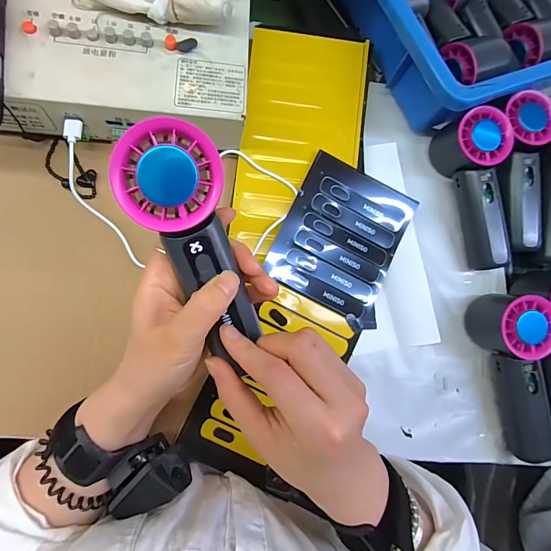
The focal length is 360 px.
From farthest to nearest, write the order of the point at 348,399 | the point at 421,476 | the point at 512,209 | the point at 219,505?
1. the point at 512,209
2. the point at 421,476
3. the point at 219,505
4. the point at 348,399

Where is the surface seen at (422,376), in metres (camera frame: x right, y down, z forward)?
(0.143, 0.099, 0.377)

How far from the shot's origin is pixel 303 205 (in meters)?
0.351

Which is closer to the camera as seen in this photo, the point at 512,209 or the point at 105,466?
the point at 105,466

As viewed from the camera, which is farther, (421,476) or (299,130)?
(299,130)

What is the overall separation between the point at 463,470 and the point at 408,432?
505mm

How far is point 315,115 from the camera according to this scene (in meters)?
0.353

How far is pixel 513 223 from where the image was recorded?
391 mm

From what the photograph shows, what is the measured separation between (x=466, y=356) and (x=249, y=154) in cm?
30.2

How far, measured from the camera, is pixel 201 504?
261mm

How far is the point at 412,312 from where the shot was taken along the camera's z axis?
1.247 ft

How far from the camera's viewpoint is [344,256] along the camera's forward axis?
361 millimetres

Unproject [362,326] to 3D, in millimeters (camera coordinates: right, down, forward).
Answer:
(81, 47, 355)

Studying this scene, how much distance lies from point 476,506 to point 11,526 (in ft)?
2.533

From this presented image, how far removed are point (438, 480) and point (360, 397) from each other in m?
0.162

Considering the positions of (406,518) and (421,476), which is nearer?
(406,518)

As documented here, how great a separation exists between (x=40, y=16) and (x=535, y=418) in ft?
1.933

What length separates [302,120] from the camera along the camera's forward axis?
35.4 cm

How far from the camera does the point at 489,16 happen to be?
393mm

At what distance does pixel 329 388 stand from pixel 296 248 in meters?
0.172

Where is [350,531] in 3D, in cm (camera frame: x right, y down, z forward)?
(4.6, 16.3, 24.3)

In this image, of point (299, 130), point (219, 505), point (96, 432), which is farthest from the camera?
point (299, 130)

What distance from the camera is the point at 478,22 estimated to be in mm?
390
